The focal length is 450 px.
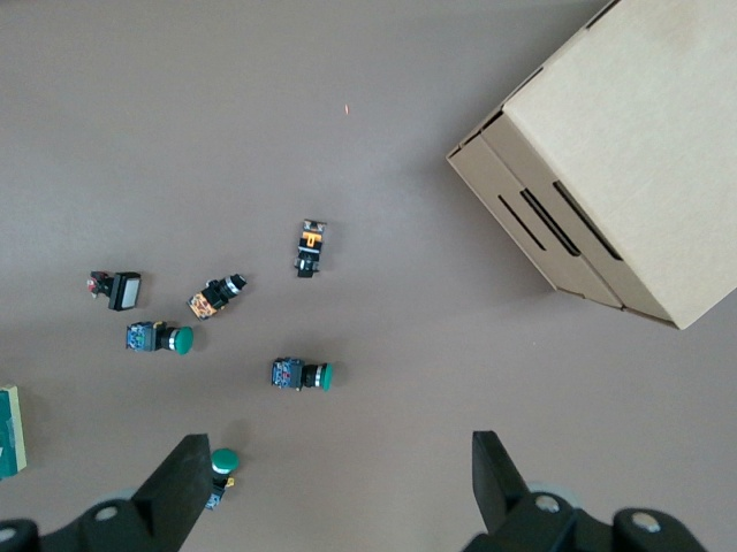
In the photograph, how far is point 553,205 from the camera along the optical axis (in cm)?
41.1

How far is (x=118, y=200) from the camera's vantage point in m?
0.598

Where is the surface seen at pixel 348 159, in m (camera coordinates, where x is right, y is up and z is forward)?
(-0.031, 0.159, 0.598)

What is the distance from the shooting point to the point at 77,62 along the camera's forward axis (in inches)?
22.72

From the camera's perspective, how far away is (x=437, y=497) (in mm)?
656

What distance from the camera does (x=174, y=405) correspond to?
0.631m

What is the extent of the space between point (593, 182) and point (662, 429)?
19.25 inches

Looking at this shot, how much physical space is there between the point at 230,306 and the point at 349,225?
0.199m

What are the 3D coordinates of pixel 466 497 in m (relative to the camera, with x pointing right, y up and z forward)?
(0.142, -0.326, 0.657)

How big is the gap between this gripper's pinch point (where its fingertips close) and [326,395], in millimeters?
485

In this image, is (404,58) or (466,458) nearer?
(404,58)

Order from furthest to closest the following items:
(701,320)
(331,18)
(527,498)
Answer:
(701,320) > (331,18) > (527,498)

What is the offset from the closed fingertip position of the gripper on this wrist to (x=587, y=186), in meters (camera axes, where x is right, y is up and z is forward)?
(0.186, 0.133, 0.194)

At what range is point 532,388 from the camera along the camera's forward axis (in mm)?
640

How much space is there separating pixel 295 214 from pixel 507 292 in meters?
0.313

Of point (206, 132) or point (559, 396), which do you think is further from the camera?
point (559, 396)

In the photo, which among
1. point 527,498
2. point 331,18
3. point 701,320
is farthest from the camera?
point 701,320

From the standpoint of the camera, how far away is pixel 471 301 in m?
0.624

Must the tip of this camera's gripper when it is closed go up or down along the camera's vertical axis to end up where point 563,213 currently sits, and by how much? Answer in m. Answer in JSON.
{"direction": "up", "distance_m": 0.119}

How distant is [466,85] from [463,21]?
82mm

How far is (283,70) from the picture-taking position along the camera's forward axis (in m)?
0.584

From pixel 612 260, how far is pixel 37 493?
81.1 centimetres

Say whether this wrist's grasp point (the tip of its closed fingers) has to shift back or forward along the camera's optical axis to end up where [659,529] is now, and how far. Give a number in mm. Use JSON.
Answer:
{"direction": "back", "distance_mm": 72}

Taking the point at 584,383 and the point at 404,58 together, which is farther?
the point at 584,383

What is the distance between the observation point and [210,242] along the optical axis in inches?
23.89

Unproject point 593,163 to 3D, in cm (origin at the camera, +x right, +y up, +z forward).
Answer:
(17.9, 9.2, 35.6)

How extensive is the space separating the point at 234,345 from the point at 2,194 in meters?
0.368
